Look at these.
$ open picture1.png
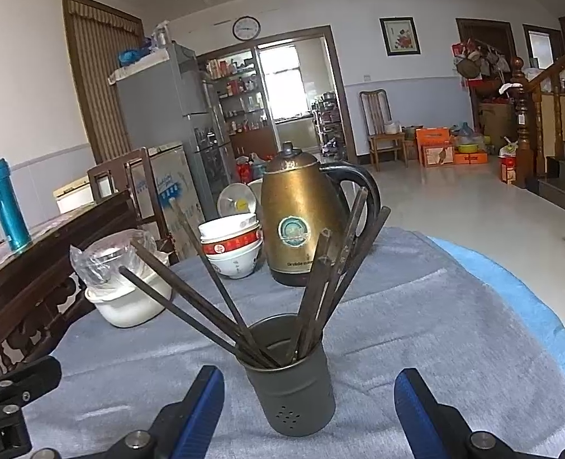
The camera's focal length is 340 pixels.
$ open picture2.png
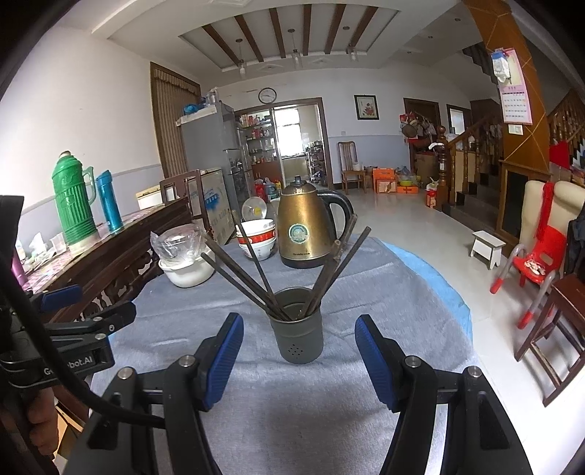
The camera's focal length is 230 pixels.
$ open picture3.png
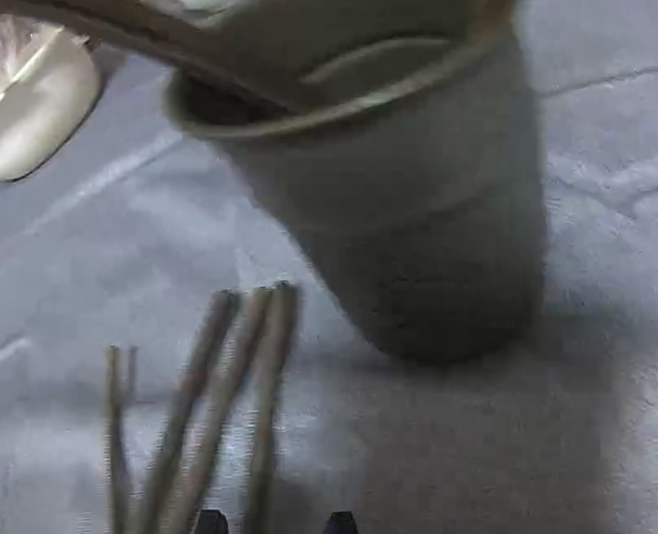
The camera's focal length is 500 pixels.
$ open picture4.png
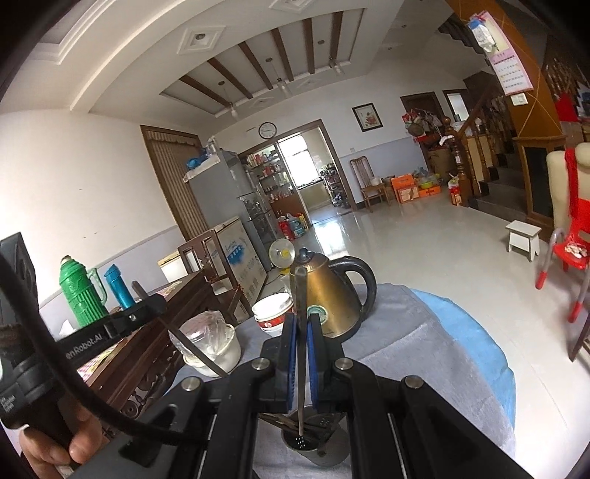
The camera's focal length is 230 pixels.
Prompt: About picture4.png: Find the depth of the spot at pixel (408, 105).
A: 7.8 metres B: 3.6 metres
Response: B: 3.6 metres

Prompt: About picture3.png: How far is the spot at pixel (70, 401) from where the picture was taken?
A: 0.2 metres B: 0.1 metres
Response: A: 0.2 metres

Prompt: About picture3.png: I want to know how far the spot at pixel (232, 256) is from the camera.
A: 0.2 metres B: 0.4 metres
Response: A: 0.2 metres

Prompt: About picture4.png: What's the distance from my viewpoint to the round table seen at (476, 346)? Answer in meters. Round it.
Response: 0.3 metres.

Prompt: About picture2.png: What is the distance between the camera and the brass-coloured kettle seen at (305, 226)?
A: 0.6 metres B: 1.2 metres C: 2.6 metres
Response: A: 0.6 metres

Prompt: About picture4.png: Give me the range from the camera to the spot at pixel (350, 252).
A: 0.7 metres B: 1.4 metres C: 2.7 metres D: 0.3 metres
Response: C: 2.7 metres

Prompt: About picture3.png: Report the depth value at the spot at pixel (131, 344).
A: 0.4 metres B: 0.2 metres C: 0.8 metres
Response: B: 0.2 metres

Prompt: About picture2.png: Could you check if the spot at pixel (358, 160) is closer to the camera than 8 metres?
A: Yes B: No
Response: A: Yes

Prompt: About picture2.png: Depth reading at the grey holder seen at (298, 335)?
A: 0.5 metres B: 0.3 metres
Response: B: 0.3 metres

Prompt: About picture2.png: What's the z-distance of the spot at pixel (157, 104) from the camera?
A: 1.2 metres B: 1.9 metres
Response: B: 1.9 metres

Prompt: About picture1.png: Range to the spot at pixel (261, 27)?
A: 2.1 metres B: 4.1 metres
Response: B: 4.1 metres

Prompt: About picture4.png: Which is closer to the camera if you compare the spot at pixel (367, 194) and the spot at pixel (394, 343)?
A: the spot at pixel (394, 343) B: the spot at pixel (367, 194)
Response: A: the spot at pixel (394, 343)

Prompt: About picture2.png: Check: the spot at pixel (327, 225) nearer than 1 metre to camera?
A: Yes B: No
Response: A: Yes

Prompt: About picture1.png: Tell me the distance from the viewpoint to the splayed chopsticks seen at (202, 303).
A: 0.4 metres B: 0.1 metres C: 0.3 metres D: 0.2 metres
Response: C: 0.3 metres

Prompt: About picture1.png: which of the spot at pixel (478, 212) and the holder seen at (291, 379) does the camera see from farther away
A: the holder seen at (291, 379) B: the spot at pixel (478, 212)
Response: B: the spot at pixel (478, 212)

